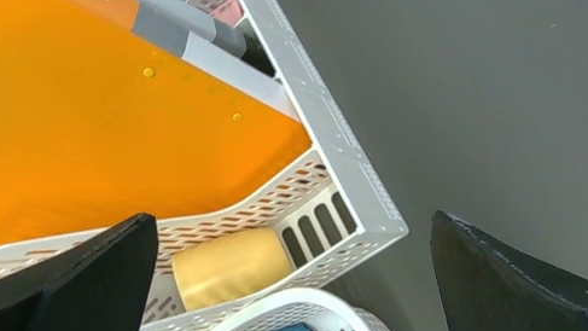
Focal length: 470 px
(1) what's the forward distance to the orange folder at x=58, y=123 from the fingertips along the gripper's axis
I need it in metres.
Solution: 0.163
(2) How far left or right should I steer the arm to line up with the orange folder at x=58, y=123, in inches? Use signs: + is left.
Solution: +6.8
